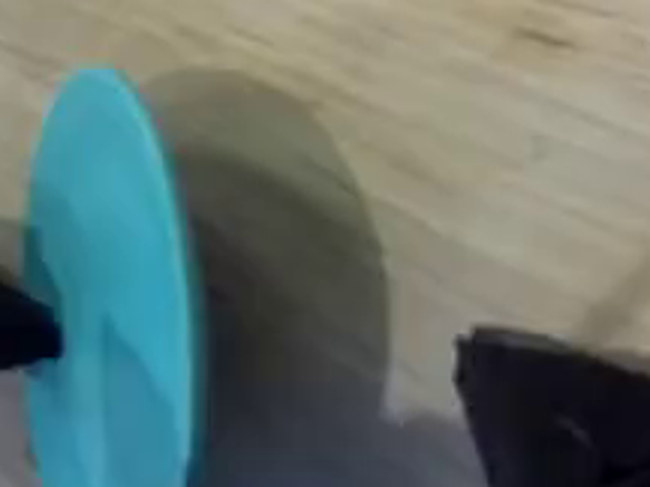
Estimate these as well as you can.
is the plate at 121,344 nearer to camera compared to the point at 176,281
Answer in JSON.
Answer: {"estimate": false}
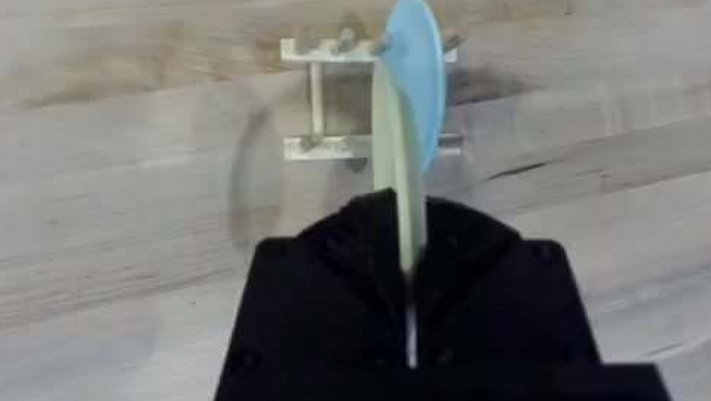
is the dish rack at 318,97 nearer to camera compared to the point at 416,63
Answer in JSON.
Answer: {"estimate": false}
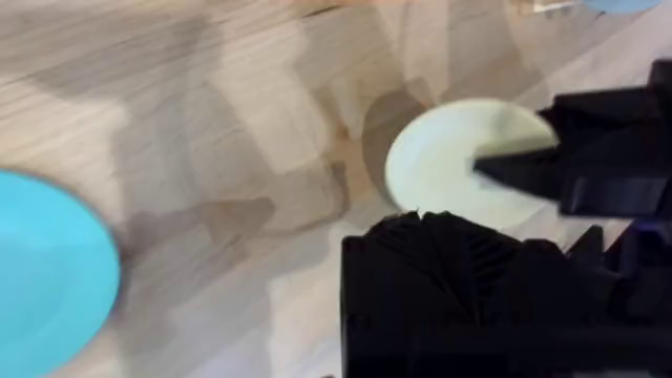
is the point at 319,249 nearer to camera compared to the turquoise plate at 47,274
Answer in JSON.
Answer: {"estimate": false}
